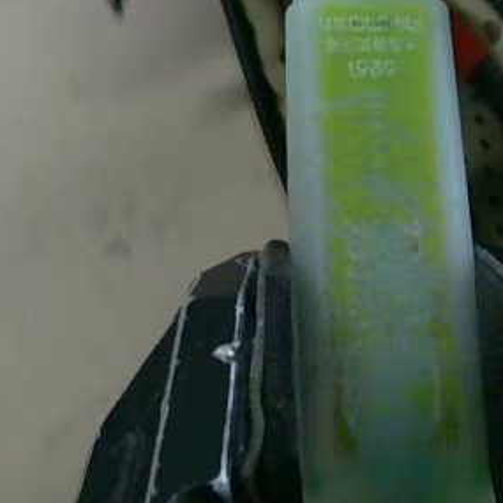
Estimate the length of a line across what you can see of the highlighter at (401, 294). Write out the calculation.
Physical size ≈ 2.3 cm
Opposite edges: (293, 300), (473, 291)
Size in the image = sqrt((473 - 293)^2 + (300 - 291)^2) = 180 px
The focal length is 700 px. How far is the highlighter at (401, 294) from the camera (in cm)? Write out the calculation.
Depth = focal length * physical size / size in the image = 700 * 2.3 / 180 = 8.9 cm
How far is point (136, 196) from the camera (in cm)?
18.3
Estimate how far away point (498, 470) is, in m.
0.079
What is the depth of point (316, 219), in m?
0.094
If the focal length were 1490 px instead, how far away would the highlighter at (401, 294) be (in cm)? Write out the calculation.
Depth = focal length * physical size / size in the image = 1490 * 2.3 / 180 = 19.0 cm
